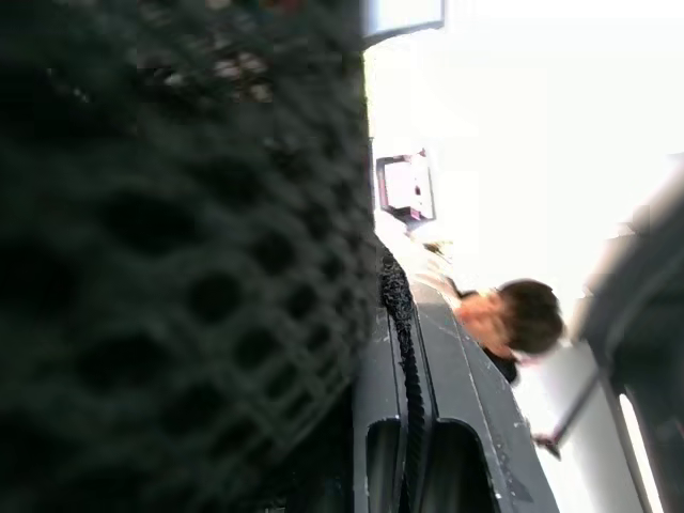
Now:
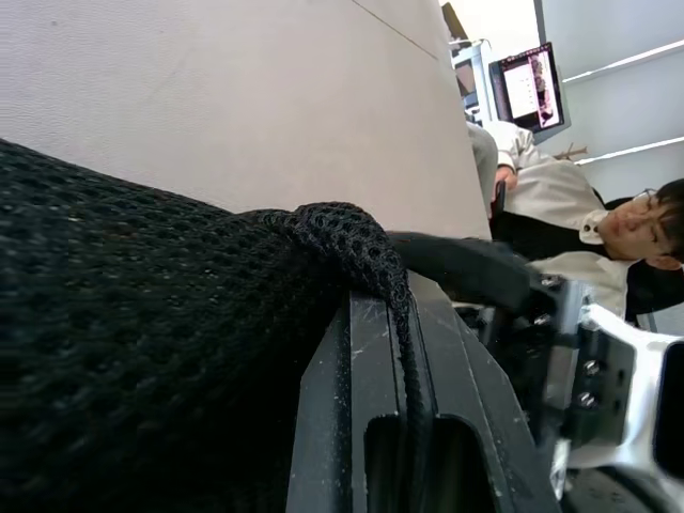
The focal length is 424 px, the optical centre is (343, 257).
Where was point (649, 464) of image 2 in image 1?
out of view
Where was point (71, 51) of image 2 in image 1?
out of view
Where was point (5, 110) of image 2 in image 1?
out of view
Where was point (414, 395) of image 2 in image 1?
on the gripper
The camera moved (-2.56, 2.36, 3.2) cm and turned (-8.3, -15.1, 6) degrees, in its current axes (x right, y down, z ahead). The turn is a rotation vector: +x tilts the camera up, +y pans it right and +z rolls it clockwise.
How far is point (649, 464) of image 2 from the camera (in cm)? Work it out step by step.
In image 1: out of view, so can't triangulate
Depth ≈ 12.9 cm
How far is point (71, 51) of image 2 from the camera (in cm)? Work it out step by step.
In image 1: out of view, so can't triangulate
Depth ≈ 11.7 cm
